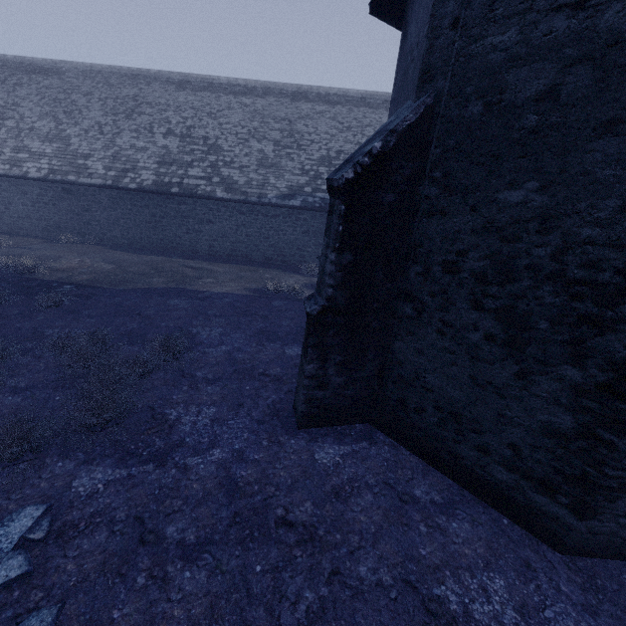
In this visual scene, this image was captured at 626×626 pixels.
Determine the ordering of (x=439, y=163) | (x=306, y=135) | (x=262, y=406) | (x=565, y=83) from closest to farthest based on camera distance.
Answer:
(x=565, y=83), (x=439, y=163), (x=262, y=406), (x=306, y=135)

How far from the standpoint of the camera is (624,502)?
3595mm

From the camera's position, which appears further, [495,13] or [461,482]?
[461,482]

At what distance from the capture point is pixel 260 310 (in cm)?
1034

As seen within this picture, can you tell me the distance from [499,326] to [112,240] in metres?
18.0

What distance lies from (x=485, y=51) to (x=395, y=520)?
18.7 ft

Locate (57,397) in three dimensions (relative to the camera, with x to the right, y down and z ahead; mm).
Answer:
(-4589, 1517, 5734)

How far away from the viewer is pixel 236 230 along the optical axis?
1561cm

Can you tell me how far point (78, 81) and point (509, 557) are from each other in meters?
27.1

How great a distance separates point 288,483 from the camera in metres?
4.57

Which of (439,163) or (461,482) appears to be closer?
(439,163)

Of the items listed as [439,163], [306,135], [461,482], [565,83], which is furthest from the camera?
[306,135]

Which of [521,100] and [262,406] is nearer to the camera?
[521,100]

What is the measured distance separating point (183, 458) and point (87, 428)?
172 centimetres

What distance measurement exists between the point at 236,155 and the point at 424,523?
16.9 m

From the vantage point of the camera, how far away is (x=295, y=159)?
16.1 meters

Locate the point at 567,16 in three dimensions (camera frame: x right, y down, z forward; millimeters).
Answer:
(2386, -2778, 2975)

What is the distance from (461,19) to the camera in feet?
11.7

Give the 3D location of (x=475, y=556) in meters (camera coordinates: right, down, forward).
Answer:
(1.98, 2.98, 3.88)

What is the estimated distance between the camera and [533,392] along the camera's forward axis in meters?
3.83

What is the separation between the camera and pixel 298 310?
10651mm

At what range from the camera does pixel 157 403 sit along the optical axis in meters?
5.84

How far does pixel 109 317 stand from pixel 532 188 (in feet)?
31.9
